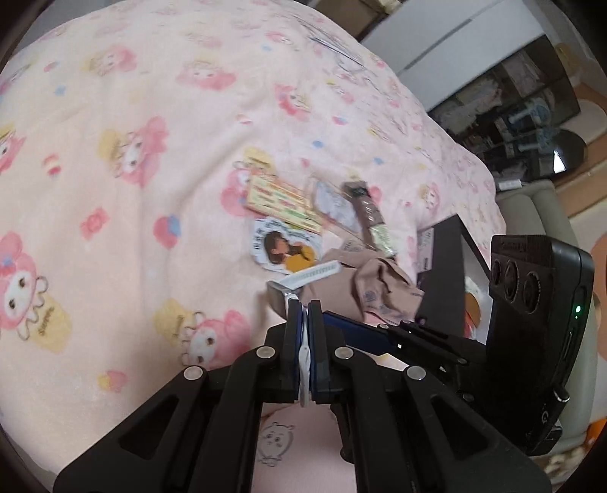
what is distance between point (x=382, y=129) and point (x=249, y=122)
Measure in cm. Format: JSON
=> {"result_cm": 37.9}
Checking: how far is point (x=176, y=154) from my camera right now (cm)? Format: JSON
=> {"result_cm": 19.8}
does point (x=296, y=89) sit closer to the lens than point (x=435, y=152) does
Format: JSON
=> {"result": true}
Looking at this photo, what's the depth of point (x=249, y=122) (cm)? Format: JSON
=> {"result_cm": 26.2}
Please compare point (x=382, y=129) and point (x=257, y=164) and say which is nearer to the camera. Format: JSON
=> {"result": "point (x=257, y=164)"}
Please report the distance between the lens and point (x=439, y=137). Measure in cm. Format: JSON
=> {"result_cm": 83.3}
